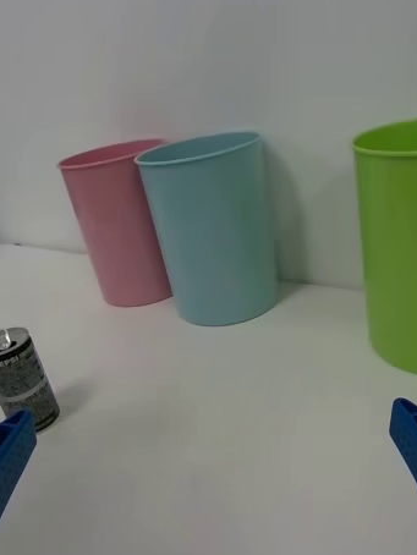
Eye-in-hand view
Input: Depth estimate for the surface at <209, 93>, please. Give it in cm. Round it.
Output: Maybe 66cm.
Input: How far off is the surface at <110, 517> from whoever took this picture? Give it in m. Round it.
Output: That's 0.39m.
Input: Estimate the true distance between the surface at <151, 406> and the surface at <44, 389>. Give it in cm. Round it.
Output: About 11cm, straight-line.
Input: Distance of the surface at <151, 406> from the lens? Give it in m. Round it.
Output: Roughly 0.51m.
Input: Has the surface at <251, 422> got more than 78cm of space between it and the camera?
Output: No.
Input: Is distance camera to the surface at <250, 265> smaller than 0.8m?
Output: Yes.
